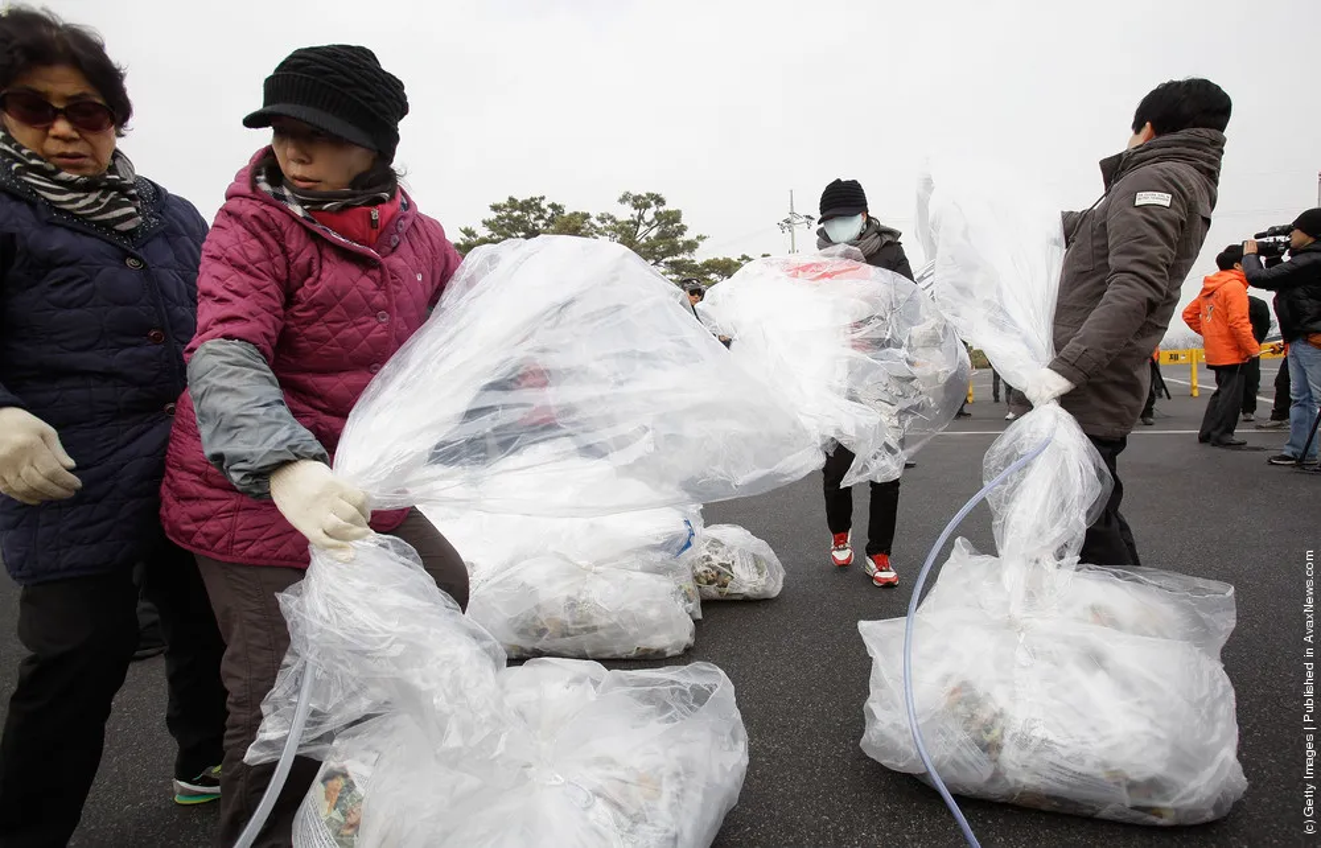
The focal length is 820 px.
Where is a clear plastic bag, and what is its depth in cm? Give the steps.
Position in the image: (1038, 610)
Edge pixels: (964, 172), (1102, 816)
Span in the image = √((1102 - 964)² + (816 - 172)²) = 659 px
Physical span ≈ 145.9 cm
Depth = focal length · physical span / span in the image = 820 · 145.9 / 659 = 181.5 cm
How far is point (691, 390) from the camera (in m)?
1.615
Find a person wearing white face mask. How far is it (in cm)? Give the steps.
Position in the image: (884, 497)
Edge pixels: (852, 180), (876, 584)
Span in the image = √((876 - 852)² + (584 - 180)²) = 405 px
Physical span ≈ 163.4 cm
Depth = focal length · physical span / span in the image = 820 · 163.4 / 405 = 330.8 cm
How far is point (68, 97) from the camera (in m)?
1.607
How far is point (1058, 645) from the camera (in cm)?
176.3
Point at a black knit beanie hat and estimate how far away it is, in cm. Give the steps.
Position in the image: (337, 97)
Edge pixels: (266, 79), (407, 112)
Span in the image = √((407 - 266)² + (112 - 79)²) = 145 px
Physical span ≈ 25.7 cm
Depth = focal length · physical span / span in the image = 820 · 25.7 / 145 = 145.3 cm
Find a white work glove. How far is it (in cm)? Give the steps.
Position in the image: (320, 505)
Edge pixels: (275, 472), (365, 538)
Span in the image = √((365 - 275)² + (538 - 472)²) = 112 px
Physical span ≈ 17.3 cm
Depth = focal length · physical span / span in the image = 820 · 17.3 / 112 = 126.7 cm
